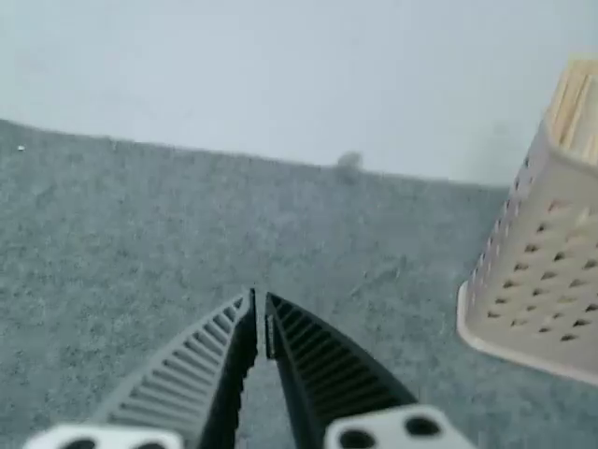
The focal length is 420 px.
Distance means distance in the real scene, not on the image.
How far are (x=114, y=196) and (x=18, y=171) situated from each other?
4.58 inches

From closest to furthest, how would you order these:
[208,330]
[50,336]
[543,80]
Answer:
[208,330], [50,336], [543,80]

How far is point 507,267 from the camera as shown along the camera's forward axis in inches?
11.50

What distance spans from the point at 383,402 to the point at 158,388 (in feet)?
0.145

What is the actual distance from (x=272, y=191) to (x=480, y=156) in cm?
24.4

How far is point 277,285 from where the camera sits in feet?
1.206

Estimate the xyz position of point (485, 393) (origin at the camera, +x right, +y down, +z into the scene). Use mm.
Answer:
(137, 118, 307)

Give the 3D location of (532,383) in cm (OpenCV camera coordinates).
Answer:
(17.6, 11.4, 31.5)

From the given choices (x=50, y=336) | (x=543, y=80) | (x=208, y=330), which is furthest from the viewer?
(x=543, y=80)

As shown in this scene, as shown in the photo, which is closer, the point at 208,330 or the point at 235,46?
the point at 208,330

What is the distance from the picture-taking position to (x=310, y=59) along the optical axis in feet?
1.451

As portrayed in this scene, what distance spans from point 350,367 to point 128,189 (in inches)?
16.17

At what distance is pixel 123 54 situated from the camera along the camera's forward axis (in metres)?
0.474

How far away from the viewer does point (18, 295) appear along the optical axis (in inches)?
13.56

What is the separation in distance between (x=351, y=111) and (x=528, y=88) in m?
0.179

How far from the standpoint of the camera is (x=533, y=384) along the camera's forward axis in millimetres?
315

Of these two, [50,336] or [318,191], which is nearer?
[50,336]

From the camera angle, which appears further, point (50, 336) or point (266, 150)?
point (266, 150)

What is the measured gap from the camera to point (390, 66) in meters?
0.436

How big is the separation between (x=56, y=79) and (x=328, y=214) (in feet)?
1.209

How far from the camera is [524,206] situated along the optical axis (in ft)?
0.869

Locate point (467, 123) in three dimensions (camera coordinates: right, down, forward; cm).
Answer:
(18.8, -11.7, 46.3)

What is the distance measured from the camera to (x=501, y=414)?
296 mm
